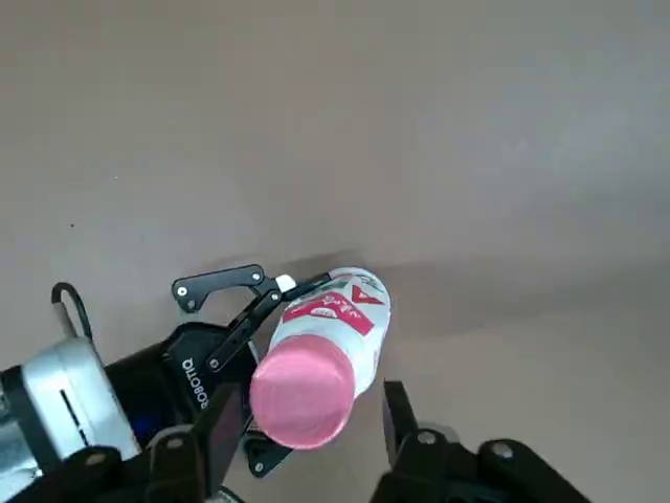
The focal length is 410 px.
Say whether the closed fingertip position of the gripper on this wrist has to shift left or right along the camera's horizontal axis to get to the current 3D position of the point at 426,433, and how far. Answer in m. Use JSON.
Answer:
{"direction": "right", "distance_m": 0.032}

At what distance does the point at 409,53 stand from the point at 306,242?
0.175m

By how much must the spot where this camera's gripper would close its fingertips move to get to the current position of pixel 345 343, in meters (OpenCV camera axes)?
(0.012, -0.019, 0.007)

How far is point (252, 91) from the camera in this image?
0.344m

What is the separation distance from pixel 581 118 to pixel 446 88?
0.348ft

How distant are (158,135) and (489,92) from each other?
0.283 metres

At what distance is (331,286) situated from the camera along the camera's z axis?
23.9cm

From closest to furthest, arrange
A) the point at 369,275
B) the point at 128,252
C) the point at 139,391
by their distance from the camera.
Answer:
the point at 139,391
the point at 369,275
the point at 128,252

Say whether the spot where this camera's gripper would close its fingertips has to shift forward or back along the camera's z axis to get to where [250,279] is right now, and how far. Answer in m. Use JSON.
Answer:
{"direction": "forward", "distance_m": 0.104}

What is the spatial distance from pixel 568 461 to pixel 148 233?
1.344 feet

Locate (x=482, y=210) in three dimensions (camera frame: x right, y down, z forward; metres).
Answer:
(0.117, -0.035, 0.326)

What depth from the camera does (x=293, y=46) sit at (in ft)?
1.106

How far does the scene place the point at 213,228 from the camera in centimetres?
35.7

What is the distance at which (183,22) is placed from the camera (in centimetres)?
34.8

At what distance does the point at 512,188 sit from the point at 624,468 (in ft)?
0.800

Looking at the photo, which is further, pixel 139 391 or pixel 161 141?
pixel 161 141

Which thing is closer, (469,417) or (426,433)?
(426,433)

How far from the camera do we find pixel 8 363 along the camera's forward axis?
394 mm

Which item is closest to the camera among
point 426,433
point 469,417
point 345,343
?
point 426,433

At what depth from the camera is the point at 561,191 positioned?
12.48 inches

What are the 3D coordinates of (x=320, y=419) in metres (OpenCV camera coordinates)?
(-0.005, 0.058, 0.141)

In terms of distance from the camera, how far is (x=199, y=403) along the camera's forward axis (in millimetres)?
239

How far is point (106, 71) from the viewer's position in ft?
1.184

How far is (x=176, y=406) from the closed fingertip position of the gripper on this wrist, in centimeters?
11.4

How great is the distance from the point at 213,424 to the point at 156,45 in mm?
353

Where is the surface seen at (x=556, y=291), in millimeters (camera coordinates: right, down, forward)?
(176, 31, 323)

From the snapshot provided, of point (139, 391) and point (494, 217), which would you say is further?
point (494, 217)
